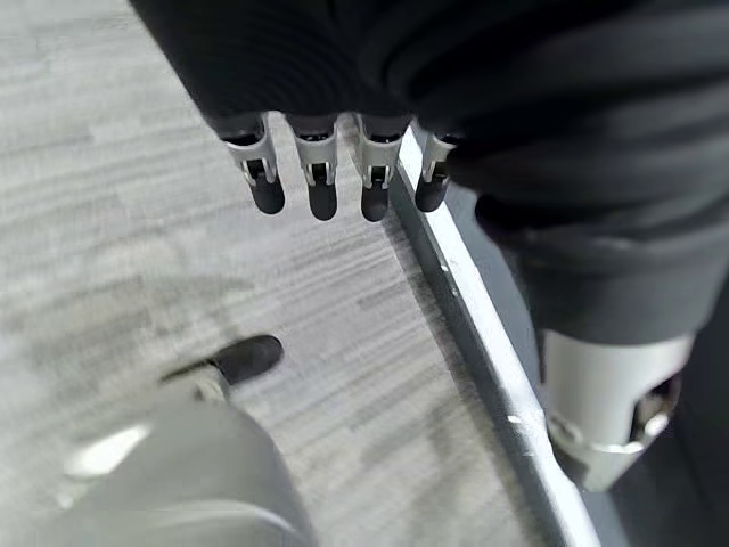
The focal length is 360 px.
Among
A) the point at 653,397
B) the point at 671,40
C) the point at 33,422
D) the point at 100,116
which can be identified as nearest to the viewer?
the point at 671,40

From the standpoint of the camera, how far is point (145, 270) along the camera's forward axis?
0.548 m

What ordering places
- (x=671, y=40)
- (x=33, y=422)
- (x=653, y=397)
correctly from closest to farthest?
1. (x=671, y=40)
2. (x=653, y=397)
3. (x=33, y=422)

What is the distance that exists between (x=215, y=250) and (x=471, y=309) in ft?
1.412

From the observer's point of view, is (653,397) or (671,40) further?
(653,397)

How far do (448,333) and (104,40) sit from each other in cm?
80.2

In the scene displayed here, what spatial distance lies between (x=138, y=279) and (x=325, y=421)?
368 mm

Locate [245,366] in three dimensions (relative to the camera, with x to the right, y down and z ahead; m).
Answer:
(-0.194, 0.113, 0.546)

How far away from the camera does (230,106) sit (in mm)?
83

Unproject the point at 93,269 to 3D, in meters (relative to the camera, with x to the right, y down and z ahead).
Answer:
(-0.409, -0.035, 0.525)

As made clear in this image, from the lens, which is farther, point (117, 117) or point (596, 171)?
point (117, 117)

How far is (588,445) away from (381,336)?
58.6 cm

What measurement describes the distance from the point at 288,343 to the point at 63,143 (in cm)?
46.3

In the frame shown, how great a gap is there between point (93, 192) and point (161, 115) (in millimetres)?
171

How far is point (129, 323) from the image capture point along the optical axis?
52.7 cm

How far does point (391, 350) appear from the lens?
66.6 centimetres

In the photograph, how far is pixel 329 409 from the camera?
60.5 centimetres

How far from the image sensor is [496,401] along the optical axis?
58.4cm

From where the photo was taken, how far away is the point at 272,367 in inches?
22.88

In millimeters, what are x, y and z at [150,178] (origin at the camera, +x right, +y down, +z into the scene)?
(-357, -186, 577)

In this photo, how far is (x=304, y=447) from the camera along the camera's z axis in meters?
0.580

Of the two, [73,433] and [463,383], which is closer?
[73,433]

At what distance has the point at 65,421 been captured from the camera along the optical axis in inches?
18.84
